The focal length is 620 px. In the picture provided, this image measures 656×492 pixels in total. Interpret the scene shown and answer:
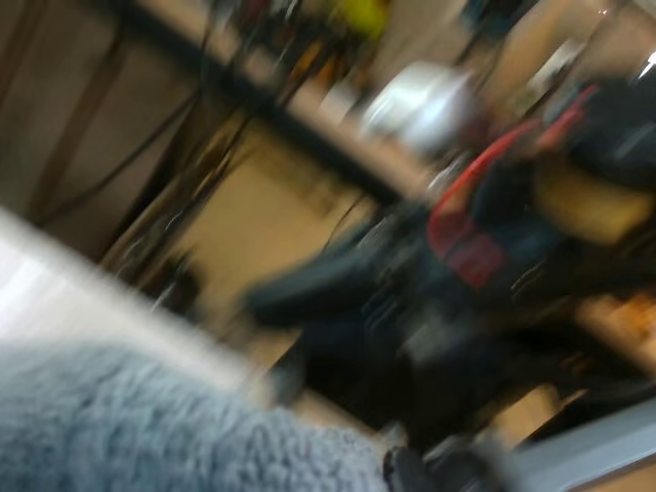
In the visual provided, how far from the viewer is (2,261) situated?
0.479 meters
